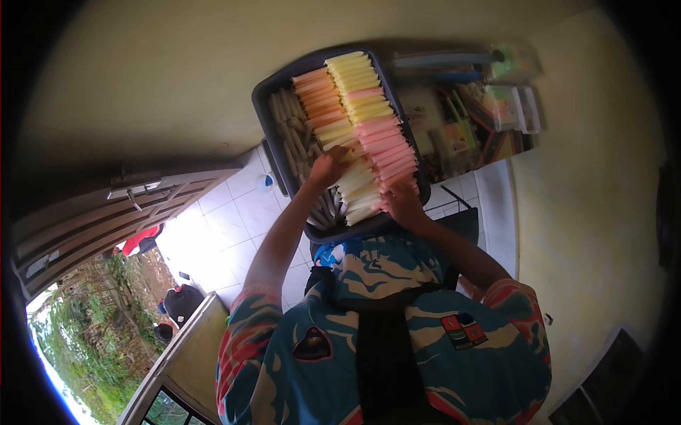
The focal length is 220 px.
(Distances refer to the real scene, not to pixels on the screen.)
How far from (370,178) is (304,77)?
0.352m

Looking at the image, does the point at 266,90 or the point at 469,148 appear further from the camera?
the point at 469,148

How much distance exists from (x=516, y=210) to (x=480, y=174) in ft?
1.251

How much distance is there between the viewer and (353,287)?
14.22 inches

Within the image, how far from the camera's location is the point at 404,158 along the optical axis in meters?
0.537

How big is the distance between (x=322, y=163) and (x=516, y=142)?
2.742ft

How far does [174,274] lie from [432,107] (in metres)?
2.906

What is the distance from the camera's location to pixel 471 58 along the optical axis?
0.489 metres

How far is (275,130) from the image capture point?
0.557m

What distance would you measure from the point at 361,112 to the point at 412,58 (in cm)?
24.6

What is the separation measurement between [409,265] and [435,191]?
3.634 feet

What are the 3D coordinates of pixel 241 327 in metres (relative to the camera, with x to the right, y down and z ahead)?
(-0.145, 0.162, 0.260)

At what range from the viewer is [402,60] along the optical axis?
495mm

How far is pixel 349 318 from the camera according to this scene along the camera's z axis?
10.56 inches

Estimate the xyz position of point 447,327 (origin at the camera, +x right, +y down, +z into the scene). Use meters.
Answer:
(0.131, 0.140, 0.220)

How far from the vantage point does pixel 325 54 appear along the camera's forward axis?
18.78 inches

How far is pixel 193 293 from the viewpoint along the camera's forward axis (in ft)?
5.502

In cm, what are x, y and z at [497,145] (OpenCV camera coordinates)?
(62.8, -28.0, 67.8)

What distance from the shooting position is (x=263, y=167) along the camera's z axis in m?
1.276
